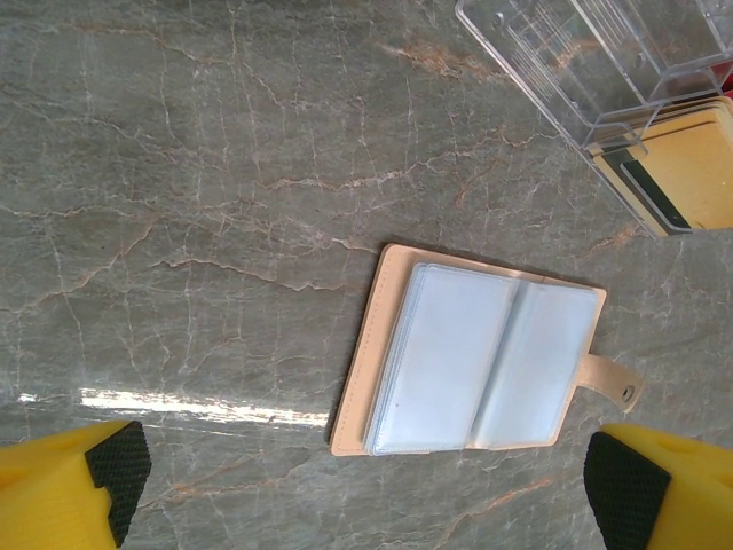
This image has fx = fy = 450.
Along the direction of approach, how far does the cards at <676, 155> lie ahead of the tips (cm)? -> 15.0
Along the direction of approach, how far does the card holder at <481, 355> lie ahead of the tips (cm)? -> 12.4
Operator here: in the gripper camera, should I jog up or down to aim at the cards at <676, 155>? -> up
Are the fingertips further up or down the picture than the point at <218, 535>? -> Up.
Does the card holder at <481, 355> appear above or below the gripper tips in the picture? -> Above.
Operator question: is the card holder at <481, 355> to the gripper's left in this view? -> No.
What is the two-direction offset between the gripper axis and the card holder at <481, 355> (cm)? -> 5.9 right and 6.7 down
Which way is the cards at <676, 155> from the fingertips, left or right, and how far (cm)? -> 14.7 right
